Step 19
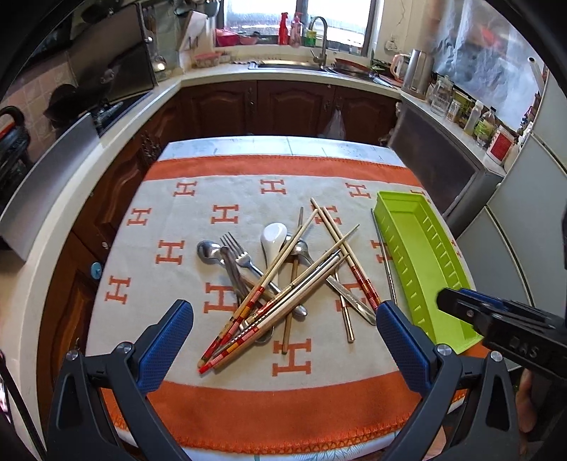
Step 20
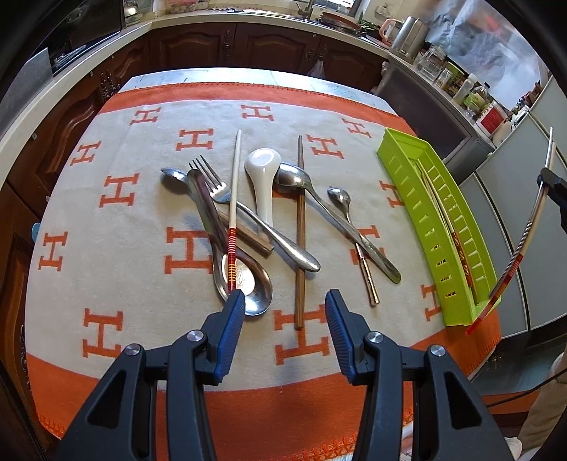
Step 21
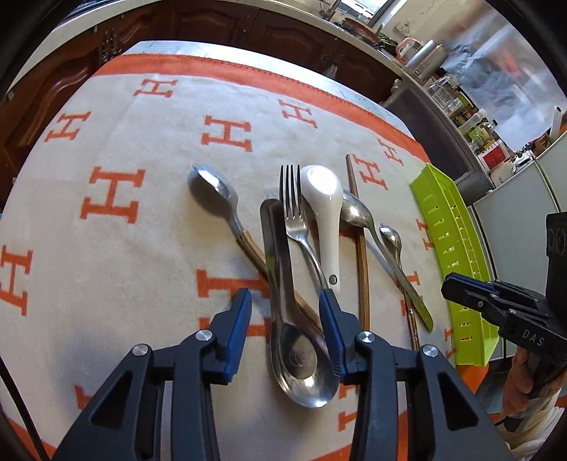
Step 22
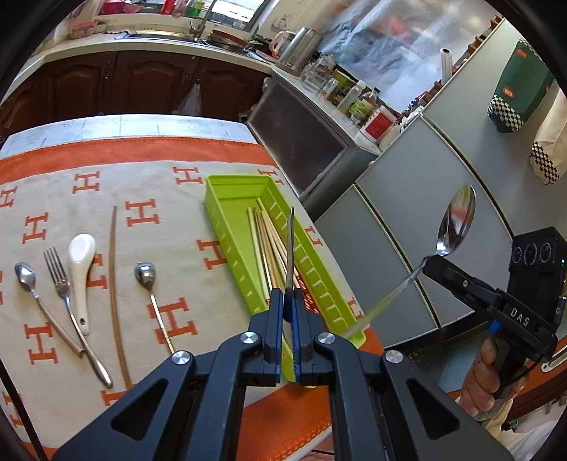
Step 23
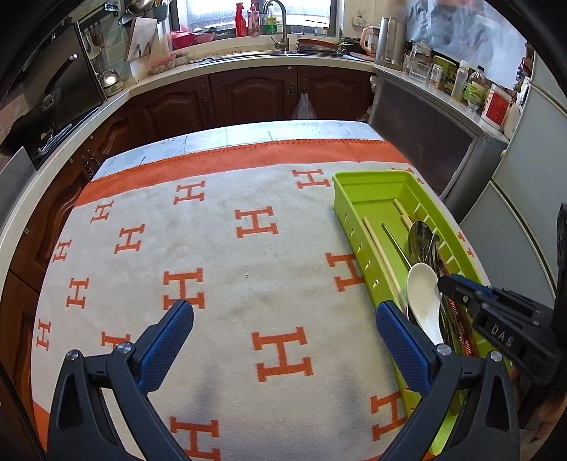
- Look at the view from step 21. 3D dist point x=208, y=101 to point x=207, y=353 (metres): 0.23
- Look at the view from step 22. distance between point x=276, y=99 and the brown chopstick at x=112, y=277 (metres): 0.97
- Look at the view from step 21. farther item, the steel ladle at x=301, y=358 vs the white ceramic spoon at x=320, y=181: white ceramic spoon
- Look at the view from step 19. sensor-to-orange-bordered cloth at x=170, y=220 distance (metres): 0.35
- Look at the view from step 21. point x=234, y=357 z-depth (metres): 0.07
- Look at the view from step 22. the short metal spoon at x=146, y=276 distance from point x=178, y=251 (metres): 0.05
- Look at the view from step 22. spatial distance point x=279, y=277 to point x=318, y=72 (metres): 1.02
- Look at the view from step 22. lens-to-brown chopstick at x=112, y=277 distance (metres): 0.19
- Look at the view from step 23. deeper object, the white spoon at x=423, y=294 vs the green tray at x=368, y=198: green tray
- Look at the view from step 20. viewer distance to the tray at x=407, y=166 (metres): 0.25
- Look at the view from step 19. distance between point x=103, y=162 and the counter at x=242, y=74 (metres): 0.72
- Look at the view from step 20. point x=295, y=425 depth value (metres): 0.13
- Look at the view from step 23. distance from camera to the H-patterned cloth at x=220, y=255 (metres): 0.23
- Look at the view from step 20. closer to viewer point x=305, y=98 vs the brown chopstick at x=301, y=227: brown chopstick at x=301, y=227
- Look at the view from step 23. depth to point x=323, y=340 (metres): 0.17
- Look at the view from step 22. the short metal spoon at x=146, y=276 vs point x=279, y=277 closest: short metal spoon at x=146, y=276
